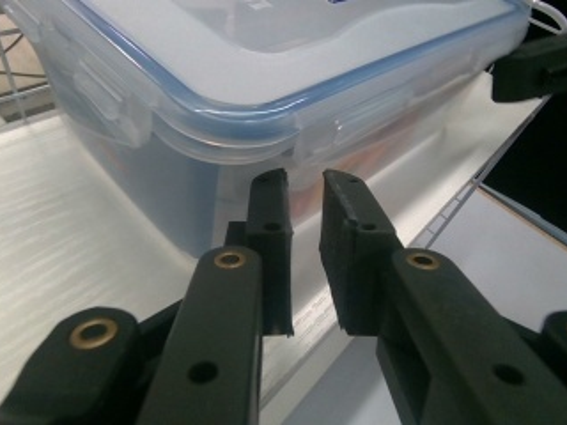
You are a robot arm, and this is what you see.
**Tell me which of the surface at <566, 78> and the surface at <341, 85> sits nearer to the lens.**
The surface at <341, 85>, I think.

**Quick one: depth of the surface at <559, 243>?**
I'd say 49.7 centimeters.

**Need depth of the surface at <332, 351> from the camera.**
The depth is 32.0 centimeters.

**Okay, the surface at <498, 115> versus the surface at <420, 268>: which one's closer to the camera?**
The closer one is the surface at <420, 268>.

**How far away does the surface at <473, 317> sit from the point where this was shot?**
Somewhere near 5.4 centimeters.

